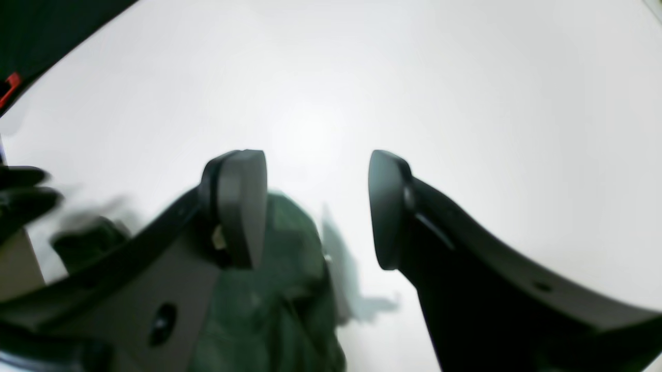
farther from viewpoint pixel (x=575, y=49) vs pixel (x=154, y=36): pixel (x=154, y=36)
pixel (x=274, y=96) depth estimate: 300 millimeters
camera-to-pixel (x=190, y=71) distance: 317 millimeters
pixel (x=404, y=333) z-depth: 247 millimeters
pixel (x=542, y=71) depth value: 275 millimeters
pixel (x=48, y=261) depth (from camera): 289 millimeters
